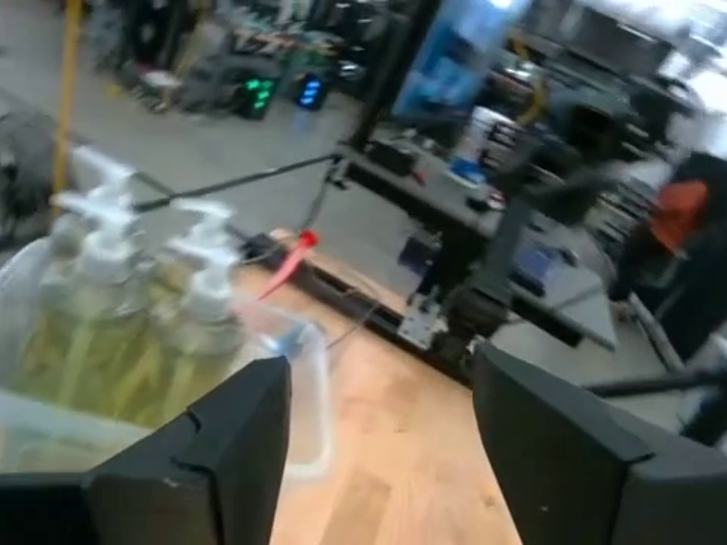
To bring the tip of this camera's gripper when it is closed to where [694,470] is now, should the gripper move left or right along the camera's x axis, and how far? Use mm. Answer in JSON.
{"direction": "right", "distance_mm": 35}

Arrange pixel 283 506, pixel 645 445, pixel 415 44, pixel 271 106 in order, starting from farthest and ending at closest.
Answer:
pixel 271 106
pixel 415 44
pixel 283 506
pixel 645 445

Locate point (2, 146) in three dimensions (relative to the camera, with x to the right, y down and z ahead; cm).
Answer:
(-115.1, -40.3, 147.8)

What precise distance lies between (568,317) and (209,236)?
972mm

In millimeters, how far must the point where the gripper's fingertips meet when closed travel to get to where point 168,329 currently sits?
214

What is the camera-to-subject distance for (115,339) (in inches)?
11.64

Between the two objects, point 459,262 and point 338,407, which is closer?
point 338,407

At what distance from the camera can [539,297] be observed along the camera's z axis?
1.154m

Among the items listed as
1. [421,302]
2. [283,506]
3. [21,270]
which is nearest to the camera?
[21,270]

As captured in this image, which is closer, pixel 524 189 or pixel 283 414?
pixel 283 414

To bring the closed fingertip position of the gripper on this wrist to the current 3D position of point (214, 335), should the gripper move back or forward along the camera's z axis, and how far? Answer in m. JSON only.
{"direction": "forward", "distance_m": 0.186}

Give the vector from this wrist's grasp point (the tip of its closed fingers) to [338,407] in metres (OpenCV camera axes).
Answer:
(-0.035, 0.148, 0.498)

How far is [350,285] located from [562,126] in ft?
1.557

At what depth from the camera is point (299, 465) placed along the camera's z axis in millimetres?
305

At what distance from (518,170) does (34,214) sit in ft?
5.269

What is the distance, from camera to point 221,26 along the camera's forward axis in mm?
4382

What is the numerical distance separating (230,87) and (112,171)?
4877mm

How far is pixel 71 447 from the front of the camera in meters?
0.279

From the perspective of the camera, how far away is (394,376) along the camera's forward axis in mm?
725

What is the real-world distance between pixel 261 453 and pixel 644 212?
49.2 centimetres

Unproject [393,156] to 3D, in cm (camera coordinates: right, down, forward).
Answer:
(7.1, -28.8, 123.4)

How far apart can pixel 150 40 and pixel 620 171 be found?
15.503 feet

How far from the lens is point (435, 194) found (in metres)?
1.236

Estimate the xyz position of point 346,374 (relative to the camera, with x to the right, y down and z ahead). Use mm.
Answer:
(-25, 141, 673)

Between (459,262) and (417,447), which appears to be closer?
(417,447)

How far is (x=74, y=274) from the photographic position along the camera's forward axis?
27.4cm

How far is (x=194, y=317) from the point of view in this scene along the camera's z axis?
0.291 meters
